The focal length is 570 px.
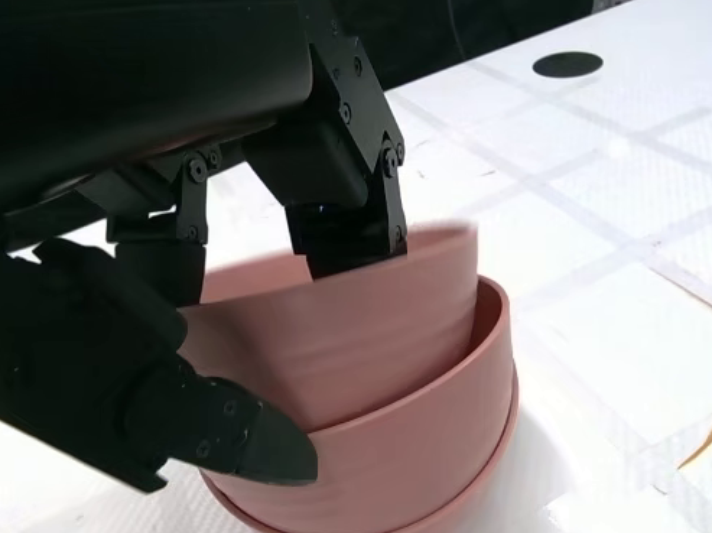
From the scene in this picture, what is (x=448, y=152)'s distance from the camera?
1.426 feet

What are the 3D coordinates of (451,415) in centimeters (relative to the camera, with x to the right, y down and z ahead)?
(2.6, 4.1, 16.2)

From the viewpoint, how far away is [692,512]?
0.688ft

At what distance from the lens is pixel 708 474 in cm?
21.9

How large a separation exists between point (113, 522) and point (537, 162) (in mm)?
335

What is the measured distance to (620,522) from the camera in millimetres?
211

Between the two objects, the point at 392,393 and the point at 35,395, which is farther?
the point at 392,393

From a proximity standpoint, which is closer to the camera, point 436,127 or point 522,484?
point 522,484

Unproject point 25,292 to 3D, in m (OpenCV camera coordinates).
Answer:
(-0.049, 0.004, 0.082)

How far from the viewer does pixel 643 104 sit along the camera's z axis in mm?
439

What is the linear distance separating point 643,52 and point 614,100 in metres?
0.09

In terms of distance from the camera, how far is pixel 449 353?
173mm

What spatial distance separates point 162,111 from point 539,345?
240 millimetres

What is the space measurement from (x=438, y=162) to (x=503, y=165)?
0.05 meters

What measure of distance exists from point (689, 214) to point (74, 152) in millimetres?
348

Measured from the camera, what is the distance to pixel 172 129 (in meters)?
0.08

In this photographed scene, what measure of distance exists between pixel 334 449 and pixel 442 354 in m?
0.04

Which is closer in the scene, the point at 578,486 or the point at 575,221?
the point at 578,486

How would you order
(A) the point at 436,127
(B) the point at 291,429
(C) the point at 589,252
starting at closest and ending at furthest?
(B) the point at 291,429, (C) the point at 589,252, (A) the point at 436,127

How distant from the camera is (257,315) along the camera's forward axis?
12.6 centimetres

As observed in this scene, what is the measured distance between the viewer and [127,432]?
93 mm

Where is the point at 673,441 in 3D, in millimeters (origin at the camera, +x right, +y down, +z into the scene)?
(123, 68, 230)

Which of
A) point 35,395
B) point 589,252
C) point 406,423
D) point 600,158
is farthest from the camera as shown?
point 600,158
